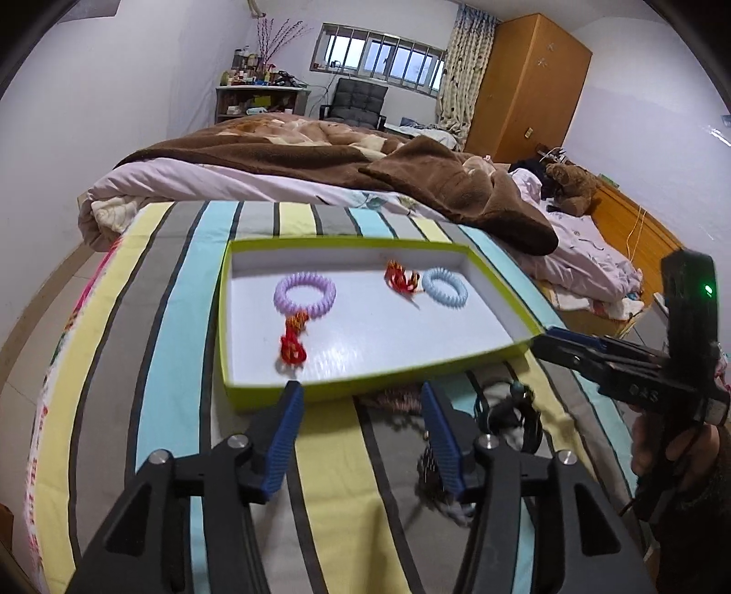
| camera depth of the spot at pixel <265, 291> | 237 mm |
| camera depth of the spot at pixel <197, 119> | 1439 mm |
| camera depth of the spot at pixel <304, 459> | 148 mm |
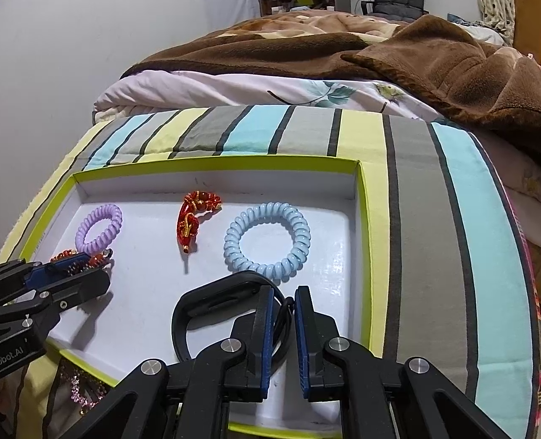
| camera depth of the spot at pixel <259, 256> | 156 mm |
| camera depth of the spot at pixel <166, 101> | 489 mm |
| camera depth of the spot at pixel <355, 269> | 137 mm |
